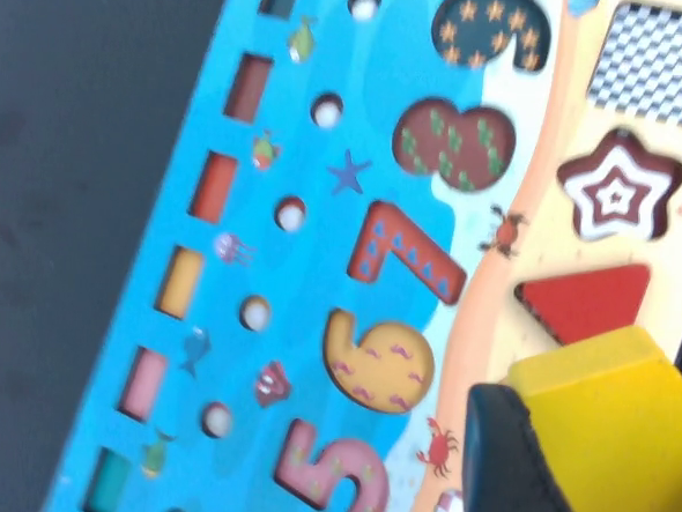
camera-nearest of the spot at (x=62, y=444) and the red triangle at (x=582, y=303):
The red triangle at (x=582, y=303)
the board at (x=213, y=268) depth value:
9.7 in
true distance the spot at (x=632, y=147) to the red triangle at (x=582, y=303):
1.9 in
